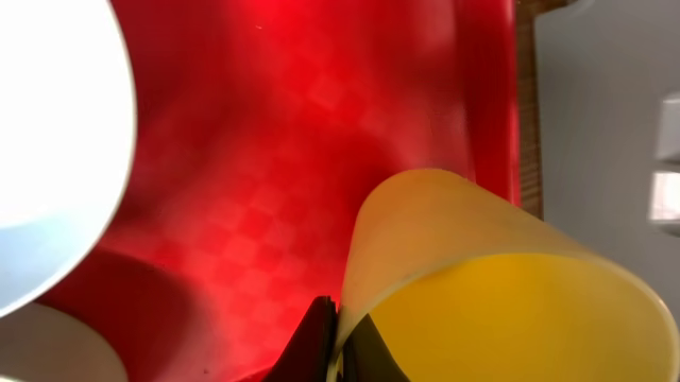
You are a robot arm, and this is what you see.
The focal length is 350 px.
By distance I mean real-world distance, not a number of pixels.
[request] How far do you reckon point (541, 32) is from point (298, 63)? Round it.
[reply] ~12 cm
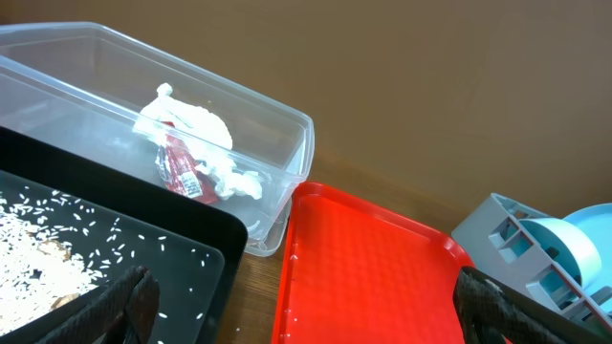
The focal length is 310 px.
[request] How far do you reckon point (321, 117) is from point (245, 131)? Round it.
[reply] ~20 cm
